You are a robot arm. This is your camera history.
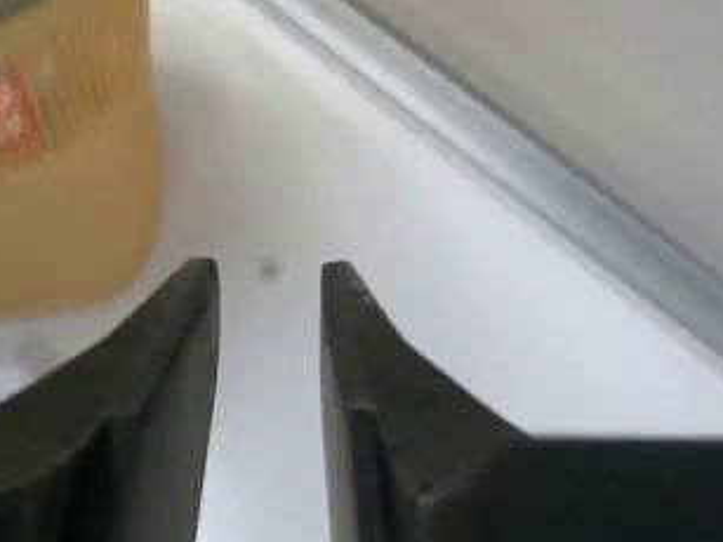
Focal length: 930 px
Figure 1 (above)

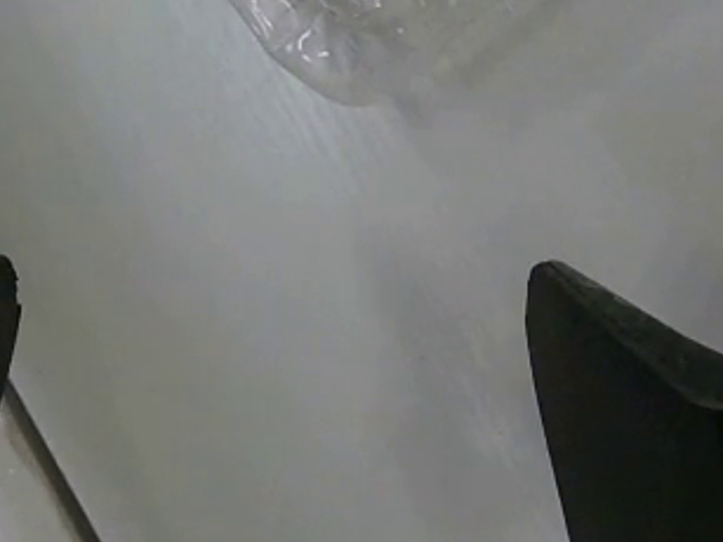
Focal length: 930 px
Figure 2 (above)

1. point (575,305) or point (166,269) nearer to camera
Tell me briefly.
Looks like point (575,305).
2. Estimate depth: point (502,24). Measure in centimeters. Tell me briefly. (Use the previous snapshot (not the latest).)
About 56.7 cm from the camera.
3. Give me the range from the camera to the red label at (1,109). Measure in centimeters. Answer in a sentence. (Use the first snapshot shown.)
It's roughly 33.5 cm from the lens.
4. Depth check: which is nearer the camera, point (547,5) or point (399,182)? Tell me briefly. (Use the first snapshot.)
point (547,5)
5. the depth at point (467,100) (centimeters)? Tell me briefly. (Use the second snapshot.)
25.6 cm from the camera.
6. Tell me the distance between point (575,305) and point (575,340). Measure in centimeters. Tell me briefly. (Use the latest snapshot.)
About 0.5 cm apart.
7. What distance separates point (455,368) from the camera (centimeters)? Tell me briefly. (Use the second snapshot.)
About 27.9 cm from the camera.
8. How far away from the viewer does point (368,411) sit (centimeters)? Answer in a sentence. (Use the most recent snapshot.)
I'd say 29.5 cm.
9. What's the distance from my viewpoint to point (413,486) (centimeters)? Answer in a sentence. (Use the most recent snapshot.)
The camera is 29.6 cm from point (413,486).
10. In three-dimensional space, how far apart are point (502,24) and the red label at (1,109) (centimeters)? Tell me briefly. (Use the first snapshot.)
About 33.5 cm, straight-line.
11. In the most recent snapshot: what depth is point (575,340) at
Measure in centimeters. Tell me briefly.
Maybe 12.5 cm.
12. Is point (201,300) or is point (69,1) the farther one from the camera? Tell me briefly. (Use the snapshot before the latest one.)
Point (69,1).
